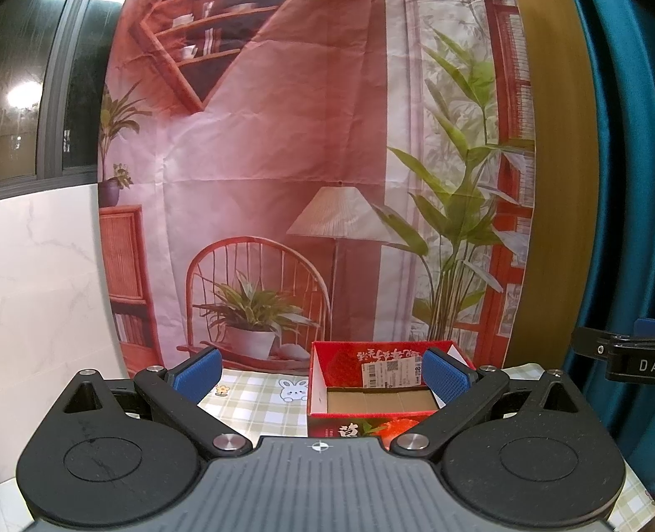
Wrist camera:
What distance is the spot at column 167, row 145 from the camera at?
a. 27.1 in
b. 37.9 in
a.
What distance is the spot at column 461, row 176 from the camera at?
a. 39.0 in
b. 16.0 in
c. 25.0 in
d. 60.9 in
c.
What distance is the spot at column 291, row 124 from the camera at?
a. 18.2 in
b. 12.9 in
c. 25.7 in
c.
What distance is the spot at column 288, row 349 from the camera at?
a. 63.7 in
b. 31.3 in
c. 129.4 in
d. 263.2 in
b.
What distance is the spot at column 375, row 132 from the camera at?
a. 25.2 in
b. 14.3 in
a.
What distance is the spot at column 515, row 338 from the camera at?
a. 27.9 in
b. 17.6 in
a.
